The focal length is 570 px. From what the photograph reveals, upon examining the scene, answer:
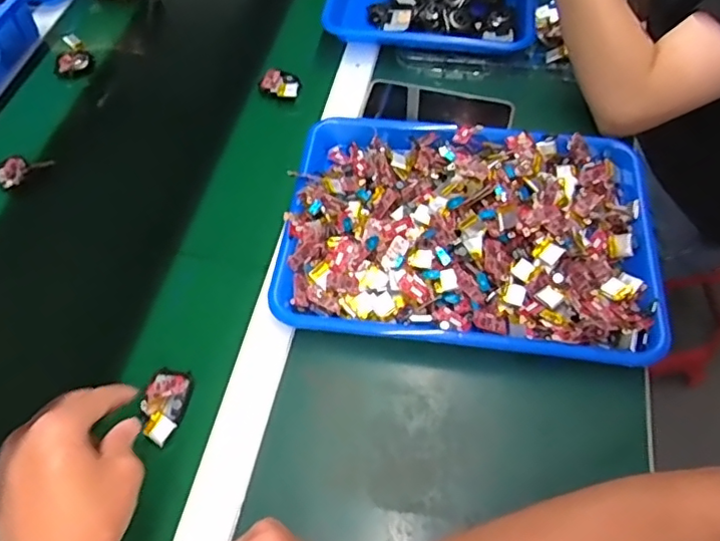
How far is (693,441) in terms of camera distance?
1191 millimetres

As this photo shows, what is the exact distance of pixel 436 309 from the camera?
49.8 centimetres

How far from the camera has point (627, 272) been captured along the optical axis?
0.507 metres

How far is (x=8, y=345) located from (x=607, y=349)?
1.830 ft

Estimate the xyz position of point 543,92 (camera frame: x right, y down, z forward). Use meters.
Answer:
(0.209, -0.203, 0.666)

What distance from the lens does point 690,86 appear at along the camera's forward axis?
0.577 m

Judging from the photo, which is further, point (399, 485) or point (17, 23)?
point (17, 23)

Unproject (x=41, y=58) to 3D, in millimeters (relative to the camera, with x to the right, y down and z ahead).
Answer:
(-408, -271, 734)

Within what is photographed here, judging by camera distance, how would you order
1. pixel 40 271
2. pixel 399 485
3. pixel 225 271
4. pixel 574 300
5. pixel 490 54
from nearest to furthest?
pixel 399 485 < pixel 574 300 < pixel 225 271 < pixel 40 271 < pixel 490 54

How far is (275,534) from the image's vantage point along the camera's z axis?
34.0cm

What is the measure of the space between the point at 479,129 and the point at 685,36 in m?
0.196

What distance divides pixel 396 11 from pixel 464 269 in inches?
14.38

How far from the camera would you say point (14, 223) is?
589 mm

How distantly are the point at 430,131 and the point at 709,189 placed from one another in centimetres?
39.6

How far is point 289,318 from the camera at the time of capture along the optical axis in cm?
48.1

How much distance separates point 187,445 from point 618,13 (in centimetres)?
55.8

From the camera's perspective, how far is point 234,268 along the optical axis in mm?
543

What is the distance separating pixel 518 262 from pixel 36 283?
1.596 ft

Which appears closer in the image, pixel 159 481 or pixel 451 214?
pixel 159 481

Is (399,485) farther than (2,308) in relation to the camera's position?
No

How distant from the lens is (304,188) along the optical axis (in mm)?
549

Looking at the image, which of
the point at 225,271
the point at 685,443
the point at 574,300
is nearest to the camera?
the point at 574,300

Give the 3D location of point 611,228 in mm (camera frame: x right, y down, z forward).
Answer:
(224, -37, 519)
